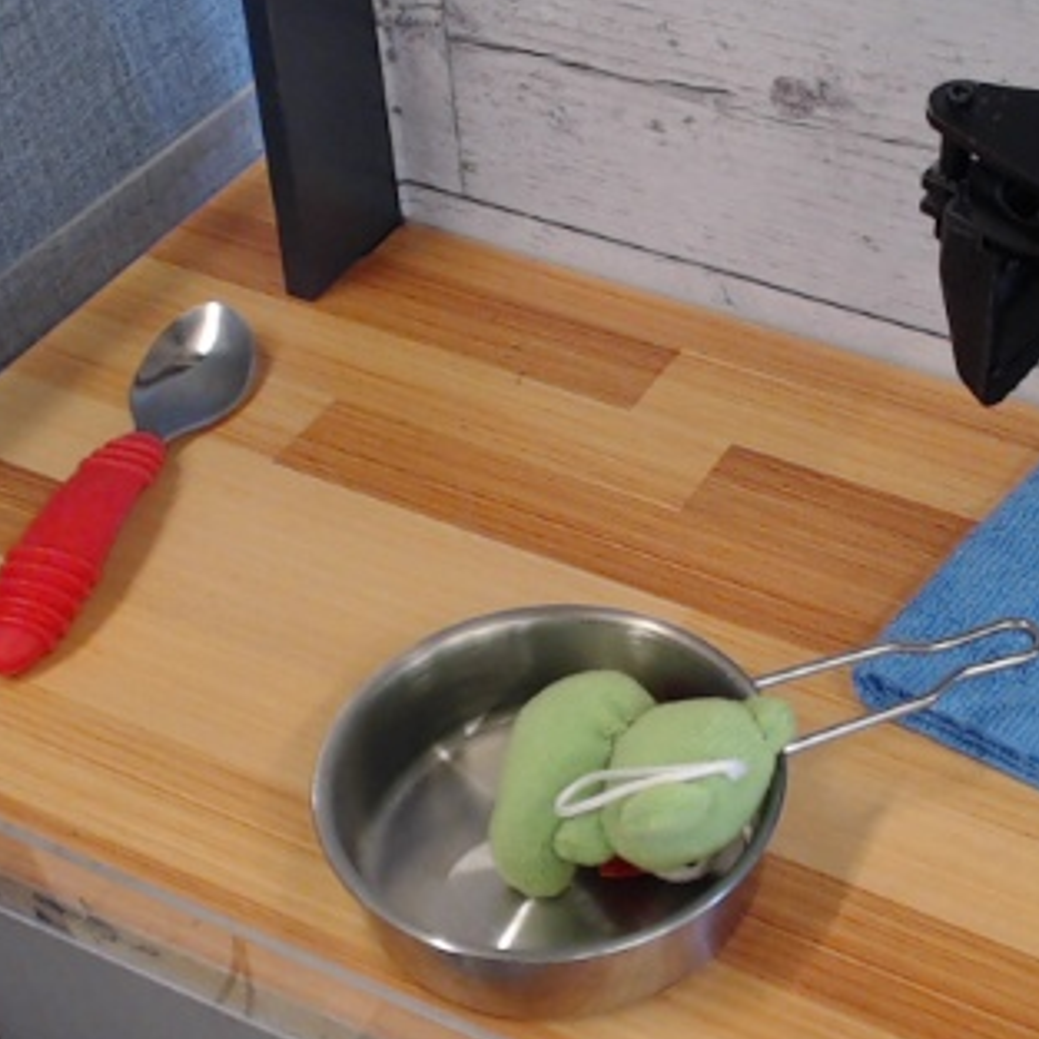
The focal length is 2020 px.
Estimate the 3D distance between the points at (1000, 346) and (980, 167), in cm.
4.0
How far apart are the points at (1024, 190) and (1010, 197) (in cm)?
0.4
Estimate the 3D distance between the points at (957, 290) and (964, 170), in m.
0.024
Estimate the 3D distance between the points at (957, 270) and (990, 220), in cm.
1.5
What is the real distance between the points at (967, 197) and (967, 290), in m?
0.020
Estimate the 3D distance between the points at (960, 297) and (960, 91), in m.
0.041
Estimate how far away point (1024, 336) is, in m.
0.430
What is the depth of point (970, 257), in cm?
40.1
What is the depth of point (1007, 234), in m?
0.397
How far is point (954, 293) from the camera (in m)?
0.413
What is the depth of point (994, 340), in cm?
41.6
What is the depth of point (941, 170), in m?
0.408
